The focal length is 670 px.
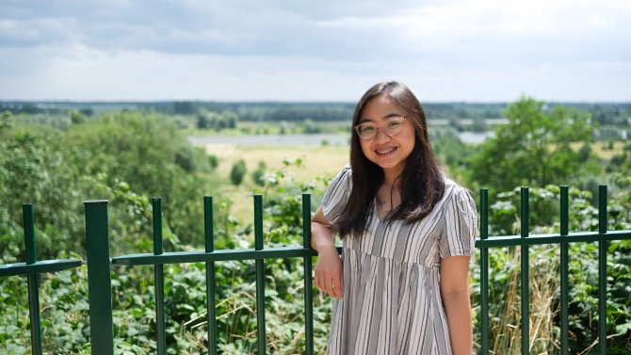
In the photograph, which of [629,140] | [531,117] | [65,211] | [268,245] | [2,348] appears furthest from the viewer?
[531,117]

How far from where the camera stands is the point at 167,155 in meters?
22.2

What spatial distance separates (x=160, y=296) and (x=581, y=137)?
60.7ft

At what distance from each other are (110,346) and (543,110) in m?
19.0

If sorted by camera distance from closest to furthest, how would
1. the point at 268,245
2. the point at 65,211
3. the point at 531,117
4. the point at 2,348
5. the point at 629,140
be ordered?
1. the point at 2,348
2. the point at 268,245
3. the point at 65,211
4. the point at 629,140
5. the point at 531,117

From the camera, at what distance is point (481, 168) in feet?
63.2

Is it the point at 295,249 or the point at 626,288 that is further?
the point at 626,288

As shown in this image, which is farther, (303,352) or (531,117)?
(531,117)

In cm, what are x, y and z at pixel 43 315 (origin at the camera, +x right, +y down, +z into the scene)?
(-144, 74, 356)

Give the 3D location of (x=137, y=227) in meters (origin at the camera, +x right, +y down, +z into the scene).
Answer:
(-3.20, 0.90, 12.08)

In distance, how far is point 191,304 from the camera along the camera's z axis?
3811mm

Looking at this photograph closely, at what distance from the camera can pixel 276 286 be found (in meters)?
4.27

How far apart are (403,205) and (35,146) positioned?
8568 mm

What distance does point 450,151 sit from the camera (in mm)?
24641

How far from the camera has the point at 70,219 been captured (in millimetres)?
9602

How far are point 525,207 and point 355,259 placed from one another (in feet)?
2.60

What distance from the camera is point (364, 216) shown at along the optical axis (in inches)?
81.7

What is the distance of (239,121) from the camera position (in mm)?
31391

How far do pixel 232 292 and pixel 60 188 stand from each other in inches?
284

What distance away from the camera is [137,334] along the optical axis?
11.9 ft

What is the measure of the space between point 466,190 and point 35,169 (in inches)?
308

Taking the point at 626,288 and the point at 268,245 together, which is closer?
the point at 626,288

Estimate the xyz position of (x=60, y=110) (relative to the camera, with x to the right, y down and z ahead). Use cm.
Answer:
(-838, -220, 2203)
